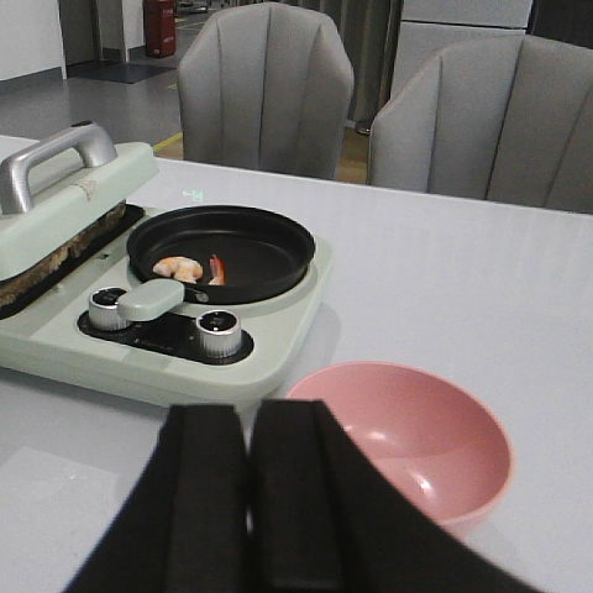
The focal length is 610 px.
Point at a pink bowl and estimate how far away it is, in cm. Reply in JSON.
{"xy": [439, 445], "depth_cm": 39.5}
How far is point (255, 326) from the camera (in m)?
0.45
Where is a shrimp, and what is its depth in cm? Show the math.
Position in the image: (180, 268)
Endpoints: (156, 262), (202, 274)
Apparent span = √((202 - 156)² + (274 - 262)²) = 48 px
Physical span ≈ 4.1 cm
Distance from the camera = focal length · physical span / apparent span = 610 · 4.1 / 48 = 52.1 cm
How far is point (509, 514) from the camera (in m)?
0.38
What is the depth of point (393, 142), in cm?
122.0
